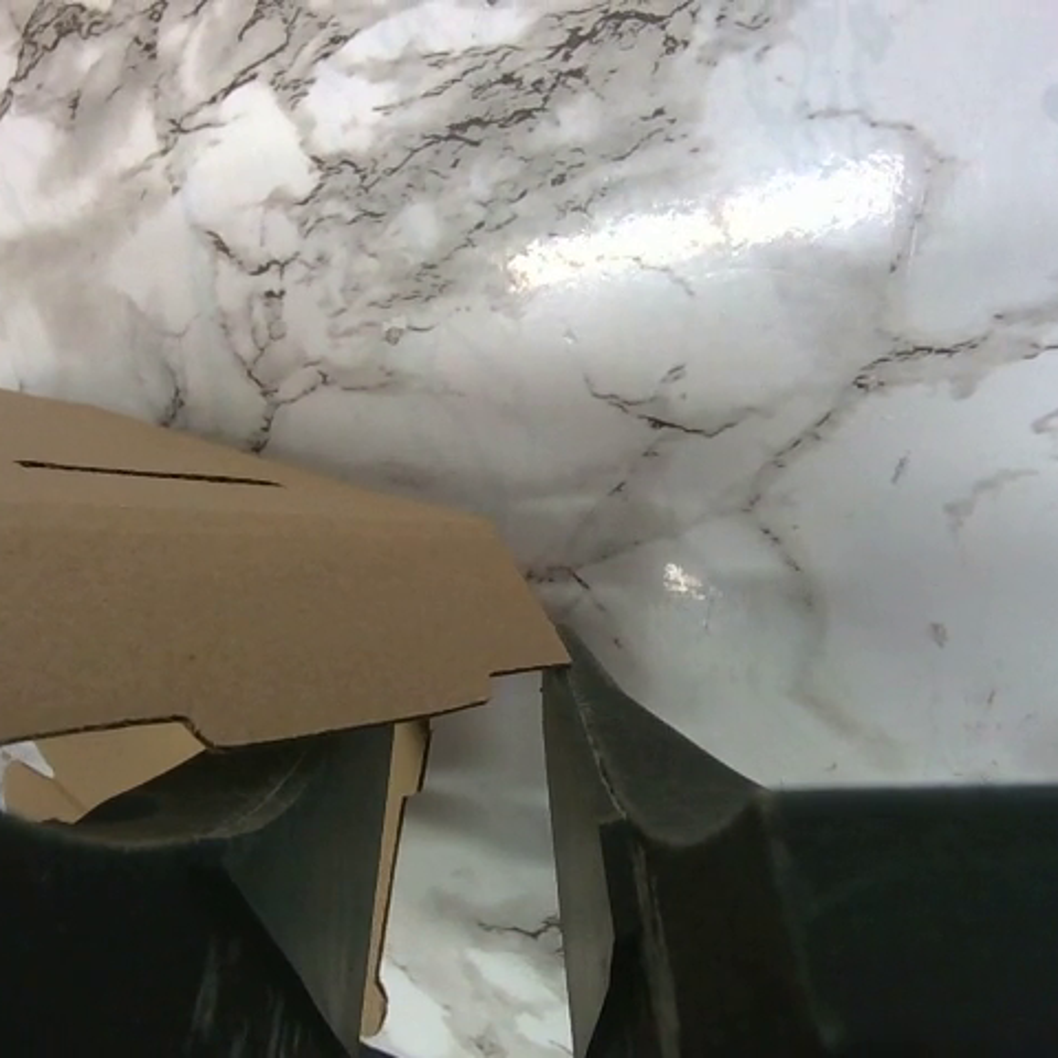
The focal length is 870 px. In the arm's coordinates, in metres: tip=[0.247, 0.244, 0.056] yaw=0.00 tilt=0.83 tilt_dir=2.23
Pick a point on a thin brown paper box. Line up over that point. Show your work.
Thin brown paper box: pixel (71, 574)
Going straight down, the gripper lands at: (583, 584)
Error right in the image ≈ -0.008 m
Error up in the image ≈ 0.029 m
Image right, in the arm's axes = (cos(yaw), sin(yaw)) = (cos(0.00), sin(0.00)) = (1.000, 0.000)
Image up, in the arm's axes = (-sin(yaw), cos(yaw)) = (0.000, 1.000)
Move = error right × image right + error up × image up = -0.008 × (1.000, 0.000) + 0.029 × (0.000, 1.000) = (-0.008, 0.029) m
New position = tip + move = (0.247, 0.244) + (-0.008, 0.029) = (0.239, 0.273) m
Length of the move = √((-0.008)² + 0.029²) = 0.030 m
Lined up already (within 0.02 m)? 0.030 ≥ 0.02, so no
